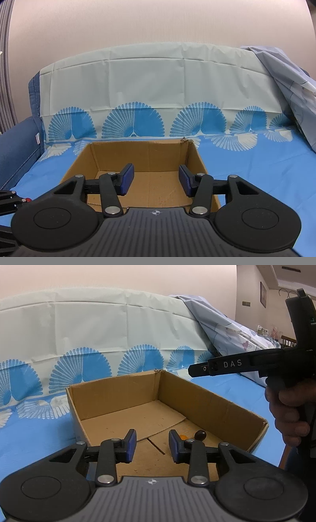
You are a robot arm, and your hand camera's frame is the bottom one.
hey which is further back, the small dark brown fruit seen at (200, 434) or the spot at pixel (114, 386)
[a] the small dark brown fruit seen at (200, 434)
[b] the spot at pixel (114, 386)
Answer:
b
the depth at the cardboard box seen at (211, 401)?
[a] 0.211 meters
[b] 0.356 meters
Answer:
b
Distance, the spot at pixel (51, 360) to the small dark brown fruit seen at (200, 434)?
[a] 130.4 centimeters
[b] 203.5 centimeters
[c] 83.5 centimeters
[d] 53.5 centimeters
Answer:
d
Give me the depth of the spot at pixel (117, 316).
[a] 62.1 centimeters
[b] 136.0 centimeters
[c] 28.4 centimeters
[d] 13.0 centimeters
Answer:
a
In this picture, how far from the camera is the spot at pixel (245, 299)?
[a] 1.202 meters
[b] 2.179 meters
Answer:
b
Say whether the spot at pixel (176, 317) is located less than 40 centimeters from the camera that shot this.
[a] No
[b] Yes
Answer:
a
